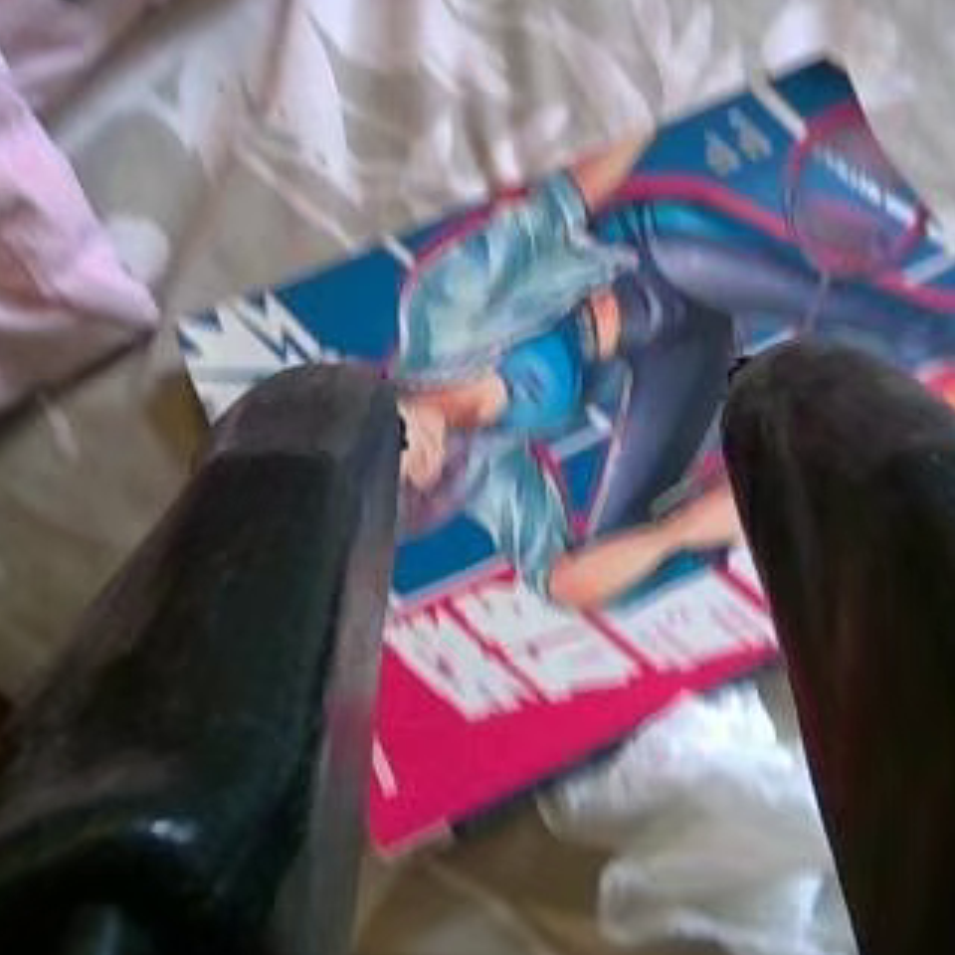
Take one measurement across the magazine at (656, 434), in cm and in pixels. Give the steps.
Actual size ≈ 14.8 cm
Opposite edges: (552, 177), (751, 666)
Size in the image = √((751 − 552)² + (666 − 177)²) = 528 px
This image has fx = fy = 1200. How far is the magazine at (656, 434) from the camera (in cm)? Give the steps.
Distance from the camera = focal length × actual size / size in the image = 1200 × 14.8 / 528 = 33.6 cm
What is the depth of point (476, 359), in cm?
32.7
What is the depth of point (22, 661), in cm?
34.7
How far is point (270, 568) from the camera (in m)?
0.064
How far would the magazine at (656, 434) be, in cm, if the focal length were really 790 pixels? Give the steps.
Distance from the camera = focal length × actual size / size in the image = 790 × 14.8 / 528 = 22.1 cm
